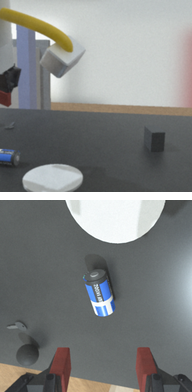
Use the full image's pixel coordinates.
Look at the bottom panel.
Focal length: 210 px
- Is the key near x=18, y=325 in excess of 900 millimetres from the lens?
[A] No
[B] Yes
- [A] No
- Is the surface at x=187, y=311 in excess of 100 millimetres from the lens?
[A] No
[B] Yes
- [B] Yes
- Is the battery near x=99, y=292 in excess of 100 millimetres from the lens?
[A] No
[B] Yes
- [B] Yes
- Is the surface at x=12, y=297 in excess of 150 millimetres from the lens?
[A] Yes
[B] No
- [A] Yes
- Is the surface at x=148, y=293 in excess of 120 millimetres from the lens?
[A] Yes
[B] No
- [A] Yes
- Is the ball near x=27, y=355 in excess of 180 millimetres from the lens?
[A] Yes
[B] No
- [A] Yes
